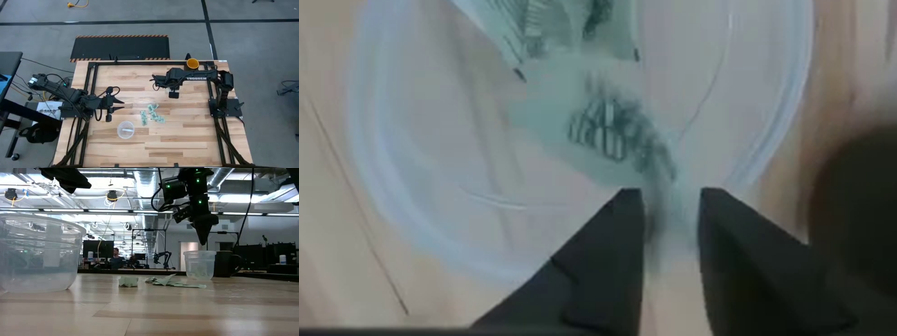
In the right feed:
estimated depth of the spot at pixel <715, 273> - 9.4 centimetres
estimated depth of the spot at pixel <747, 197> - 28.8 centimetres
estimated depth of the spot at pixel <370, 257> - 22.6 centimetres
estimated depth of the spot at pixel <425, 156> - 21.2 centimetres
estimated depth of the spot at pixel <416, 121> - 20.3 centimetres
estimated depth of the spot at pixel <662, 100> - 23.4 centimetres
